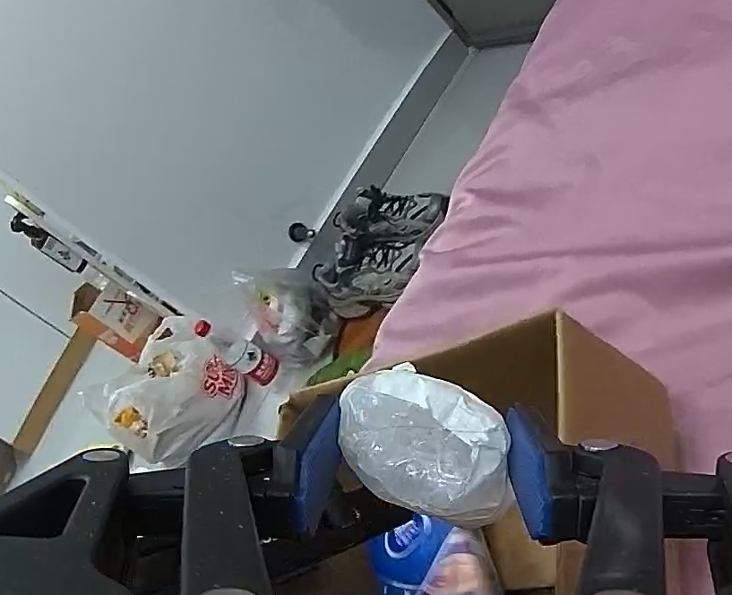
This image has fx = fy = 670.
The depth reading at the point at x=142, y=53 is 1.19 m.
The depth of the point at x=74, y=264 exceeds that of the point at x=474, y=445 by 1.34 m.
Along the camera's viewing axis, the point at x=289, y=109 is 1.37 m out.
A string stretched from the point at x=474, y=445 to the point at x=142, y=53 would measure 1.26 m.
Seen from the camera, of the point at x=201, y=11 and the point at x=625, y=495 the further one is the point at x=201, y=11.
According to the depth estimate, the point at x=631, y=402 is 0.22 m from the camera.
